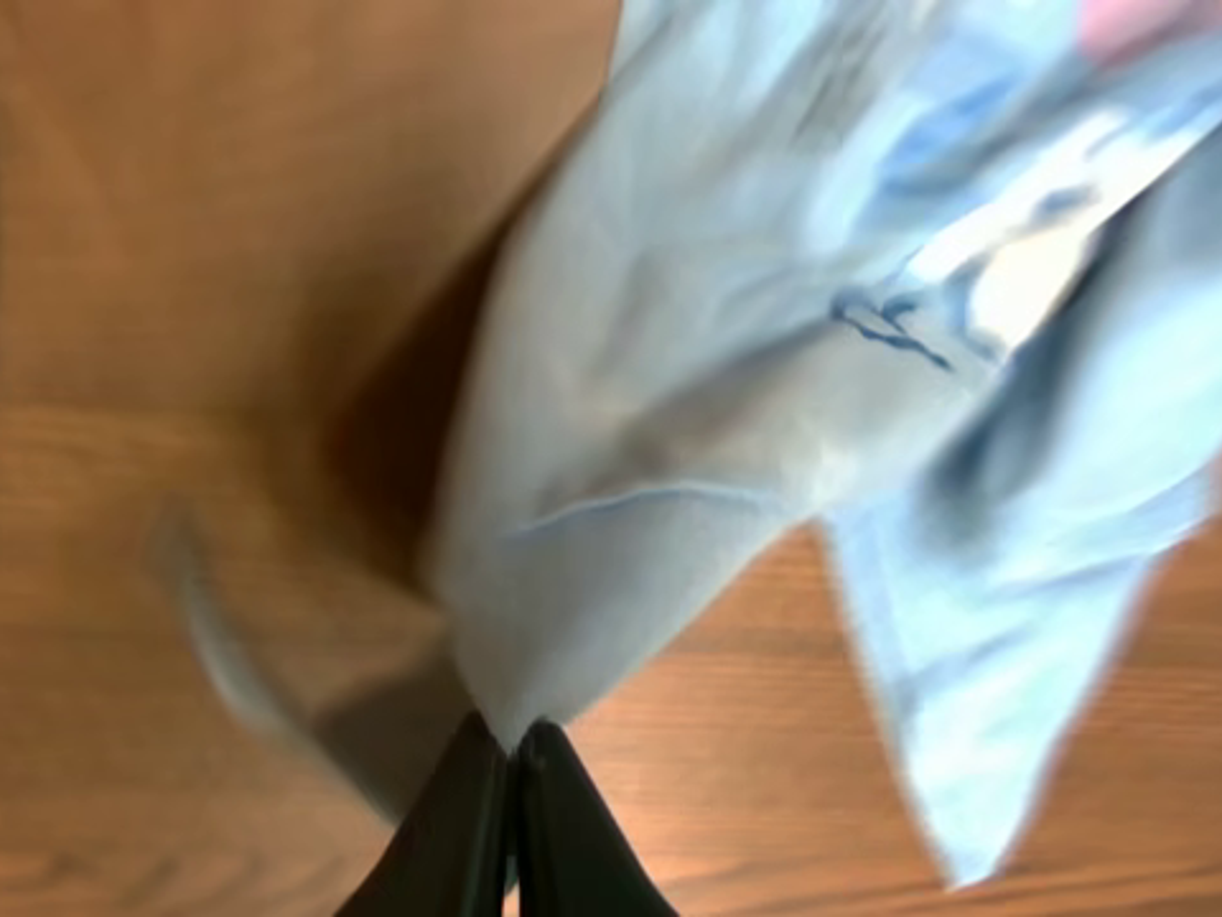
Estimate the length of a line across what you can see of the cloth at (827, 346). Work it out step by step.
Physical span ≈ 24.0 cm
Endpoints: (510, 246), (1214, 469)
Span in the image = √((1214 - 510)² + (469 - 246)²) = 738 px
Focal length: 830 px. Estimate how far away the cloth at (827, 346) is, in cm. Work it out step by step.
Distance from the camera = focal length · physical span / span in the image = 830 · 24.0 / 738 = 27.0 cm
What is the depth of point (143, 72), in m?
0.237
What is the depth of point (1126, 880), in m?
0.311
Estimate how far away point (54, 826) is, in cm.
29.4
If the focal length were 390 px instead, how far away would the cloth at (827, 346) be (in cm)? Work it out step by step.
Distance from the camera = focal length · physical span / span in the image = 390 · 24.0 / 738 = 12.7 cm
